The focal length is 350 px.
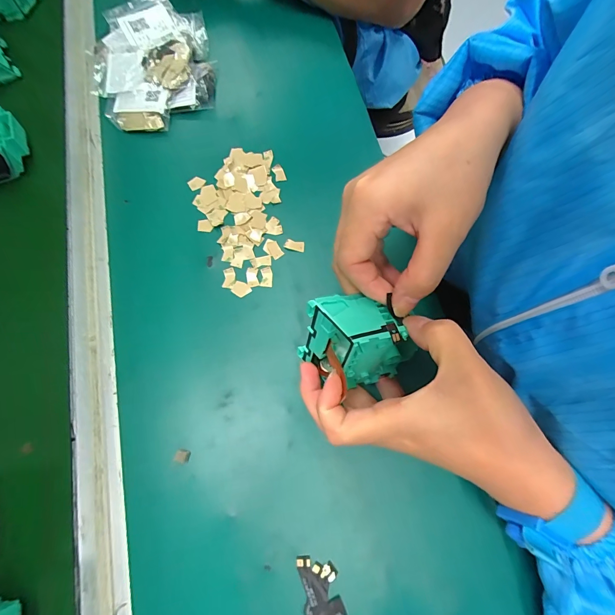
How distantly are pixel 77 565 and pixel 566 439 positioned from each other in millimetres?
355

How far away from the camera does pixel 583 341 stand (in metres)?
0.18

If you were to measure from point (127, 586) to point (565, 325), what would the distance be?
343 millimetres

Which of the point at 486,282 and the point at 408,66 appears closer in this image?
the point at 486,282

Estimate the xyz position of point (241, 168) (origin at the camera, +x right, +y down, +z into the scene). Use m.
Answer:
(-0.072, -0.150, 0.373)

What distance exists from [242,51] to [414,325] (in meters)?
0.44

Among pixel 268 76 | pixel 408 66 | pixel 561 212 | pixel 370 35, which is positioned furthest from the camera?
pixel 408 66

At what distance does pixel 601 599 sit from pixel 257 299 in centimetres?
30.7

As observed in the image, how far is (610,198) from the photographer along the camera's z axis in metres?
0.18

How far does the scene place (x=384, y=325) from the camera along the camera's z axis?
221 millimetres

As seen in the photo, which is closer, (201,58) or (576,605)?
(576,605)

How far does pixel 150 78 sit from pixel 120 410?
35.9cm

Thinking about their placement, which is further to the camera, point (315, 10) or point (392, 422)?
point (315, 10)

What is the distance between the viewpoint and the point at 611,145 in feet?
0.59

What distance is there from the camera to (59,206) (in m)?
0.42

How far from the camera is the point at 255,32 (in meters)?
0.45

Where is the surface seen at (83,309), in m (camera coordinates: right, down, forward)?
(-0.210, 0.002, 0.323)

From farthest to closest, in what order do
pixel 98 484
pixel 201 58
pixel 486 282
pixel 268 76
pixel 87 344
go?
1. pixel 268 76
2. pixel 201 58
3. pixel 87 344
4. pixel 98 484
5. pixel 486 282

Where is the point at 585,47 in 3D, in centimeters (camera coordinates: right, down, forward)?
(14.0, -13.1, 17.3)

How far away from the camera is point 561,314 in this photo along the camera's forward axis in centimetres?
18.0

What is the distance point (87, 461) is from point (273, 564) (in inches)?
6.64

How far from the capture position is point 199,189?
369mm

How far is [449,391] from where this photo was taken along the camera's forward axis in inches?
7.64
